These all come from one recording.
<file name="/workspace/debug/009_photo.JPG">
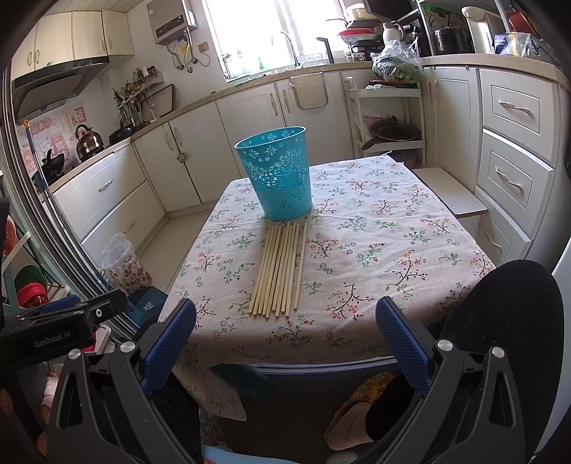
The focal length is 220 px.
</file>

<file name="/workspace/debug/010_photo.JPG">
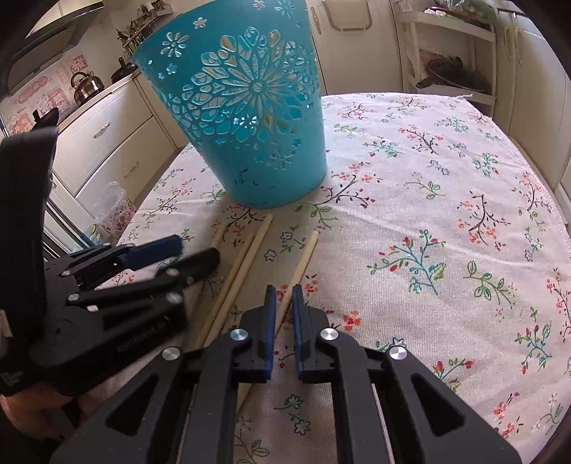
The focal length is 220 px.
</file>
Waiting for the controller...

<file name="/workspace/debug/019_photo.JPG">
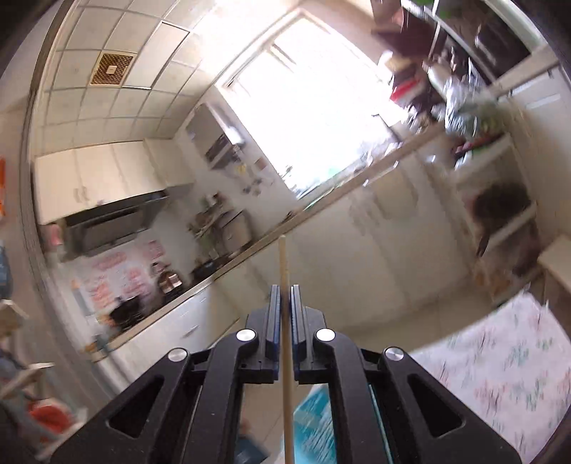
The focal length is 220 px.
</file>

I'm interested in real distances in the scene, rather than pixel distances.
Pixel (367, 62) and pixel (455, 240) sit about 137.7 centimetres from each other.
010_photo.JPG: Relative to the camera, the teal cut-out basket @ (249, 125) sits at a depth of 12.0 centimetres.
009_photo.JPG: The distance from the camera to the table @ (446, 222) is 29.8 centimetres.
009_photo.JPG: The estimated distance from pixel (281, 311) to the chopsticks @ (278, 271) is 7.2 centimetres.
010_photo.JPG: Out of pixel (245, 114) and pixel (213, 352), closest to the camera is pixel (213, 352).
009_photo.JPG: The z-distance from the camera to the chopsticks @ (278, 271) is 31.6 centimetres.
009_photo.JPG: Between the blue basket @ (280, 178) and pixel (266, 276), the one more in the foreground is pixel (266, 276).
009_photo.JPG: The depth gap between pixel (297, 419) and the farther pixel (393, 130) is 51.0 centimetres.
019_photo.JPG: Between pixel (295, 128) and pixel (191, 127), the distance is 92.4 centimetres.
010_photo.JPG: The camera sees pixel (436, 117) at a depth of 20.7 centimetres.
